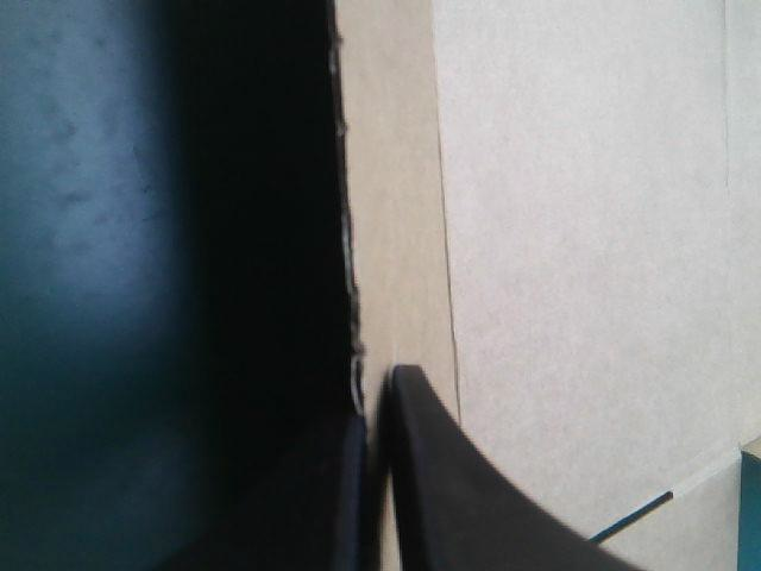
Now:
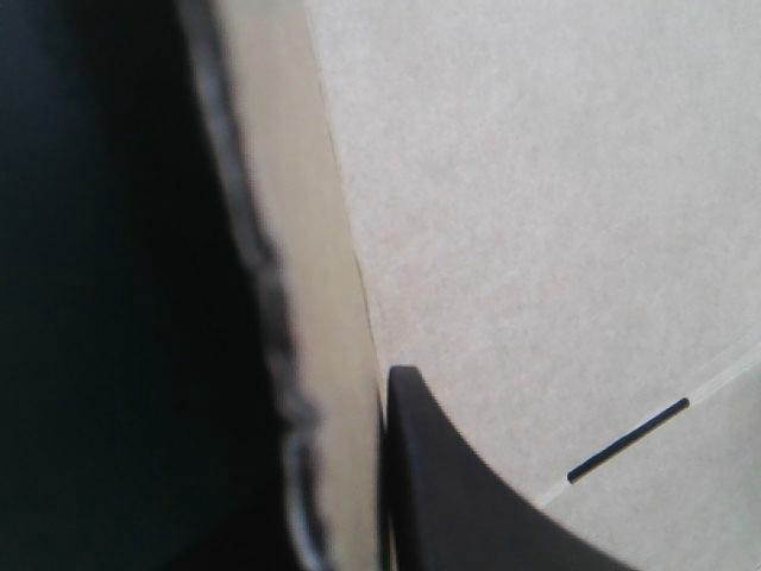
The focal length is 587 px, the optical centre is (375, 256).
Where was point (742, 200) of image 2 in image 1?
[709, 335]
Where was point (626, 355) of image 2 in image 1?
[628, 446]
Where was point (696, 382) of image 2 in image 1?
[678, 478]
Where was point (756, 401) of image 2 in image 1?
[721, 502]
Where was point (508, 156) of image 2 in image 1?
[556, 279]
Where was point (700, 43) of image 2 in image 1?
[681, 218]
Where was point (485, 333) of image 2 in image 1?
[532, 412]
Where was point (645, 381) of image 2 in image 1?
[641, 471]
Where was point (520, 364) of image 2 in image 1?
[554, 442]
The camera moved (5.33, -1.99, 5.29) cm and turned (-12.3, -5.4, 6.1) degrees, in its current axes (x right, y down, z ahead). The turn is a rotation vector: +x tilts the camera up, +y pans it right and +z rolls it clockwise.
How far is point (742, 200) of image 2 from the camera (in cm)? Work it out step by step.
In image 1: (709, 335)
Lens distortion: small
With the camera's turn undone = (709, 335) rotated by (12.3, 5.4, -6.1) degrees = (787, 168)
Disparity in x = 787 - 742 = 45 px
Pixels from centre = 787 - 375 = 412 px
Depth = (focal length * move right - pixels from centre * move ahead) / disparity = (587 * 5.33 - 412 * 5.29) / 45 = (3128.71 - 2179.48) / 45 = 949.23 / 45 = 21.1 cm
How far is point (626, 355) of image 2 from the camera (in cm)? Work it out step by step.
In image 1: (628, 446)
Lens distortion: small
With the camera's turn undone = (628, 446) rotated by (12.3, 5.4, -6.1) degrees = (697, 289)
Disparity in x = 697 - 626 = 71 px
Pixels from centre = 697 - 375 = 322 px
Depth = (focal length * move right - pixels from centre * move ahead) / disparity = (587 * 5.33 - 322 * 5.29) / 71 = (3128.71 - 1703.38) / 71 = 1425.33 / 71 = 20.1 cm
